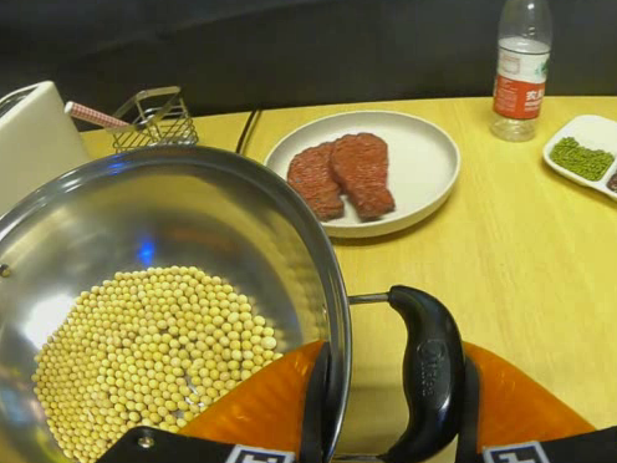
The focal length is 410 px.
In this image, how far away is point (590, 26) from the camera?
389 mm

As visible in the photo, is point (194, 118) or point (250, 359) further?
point (194, 118)

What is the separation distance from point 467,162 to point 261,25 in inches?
13.73

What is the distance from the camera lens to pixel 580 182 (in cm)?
33.0

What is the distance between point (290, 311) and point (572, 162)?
13.81 inches

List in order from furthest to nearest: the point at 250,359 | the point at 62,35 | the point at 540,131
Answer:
the point at 62,35, the point at 540,131, the point at 250,359

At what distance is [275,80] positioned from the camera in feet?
1.785

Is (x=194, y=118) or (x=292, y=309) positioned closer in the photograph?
(x=292, y=309)

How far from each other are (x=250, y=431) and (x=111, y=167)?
0.757 feet

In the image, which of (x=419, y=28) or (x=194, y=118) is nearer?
(x=419, y=28)

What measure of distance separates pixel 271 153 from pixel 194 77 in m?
0.252

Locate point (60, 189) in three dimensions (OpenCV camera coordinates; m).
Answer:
(-0.186, -0.027, 0.254)

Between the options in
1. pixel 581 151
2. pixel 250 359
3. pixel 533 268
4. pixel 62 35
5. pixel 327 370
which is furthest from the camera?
pixel 62 35

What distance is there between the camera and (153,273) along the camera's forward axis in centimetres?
25.7

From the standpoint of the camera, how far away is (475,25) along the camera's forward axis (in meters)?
0.437

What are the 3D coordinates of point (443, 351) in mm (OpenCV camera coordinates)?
(40, 43, 114)

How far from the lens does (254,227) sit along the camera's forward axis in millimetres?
221

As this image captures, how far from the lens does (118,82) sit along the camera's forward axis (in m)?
0.571

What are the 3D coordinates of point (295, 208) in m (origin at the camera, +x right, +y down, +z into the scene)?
(-0.006, -0.012, 0.181)

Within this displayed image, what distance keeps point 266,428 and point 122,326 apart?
17.4cm

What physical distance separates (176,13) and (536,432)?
624 mm

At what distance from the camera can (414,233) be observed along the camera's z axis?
13.81 inches

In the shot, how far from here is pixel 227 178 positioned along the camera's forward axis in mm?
221
